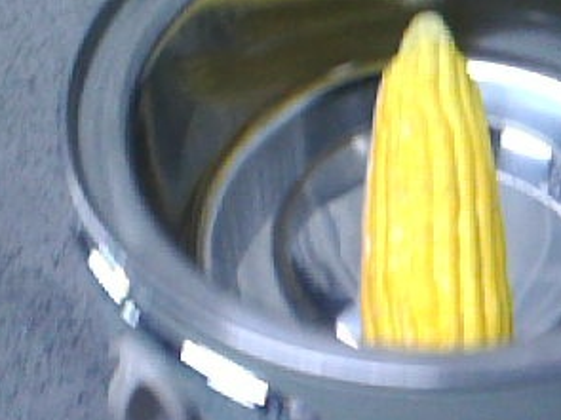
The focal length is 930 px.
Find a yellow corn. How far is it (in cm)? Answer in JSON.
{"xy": [436, 289], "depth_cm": 29.7}
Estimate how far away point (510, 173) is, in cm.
41.0
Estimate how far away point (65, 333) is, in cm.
40.8
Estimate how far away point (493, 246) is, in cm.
31.3
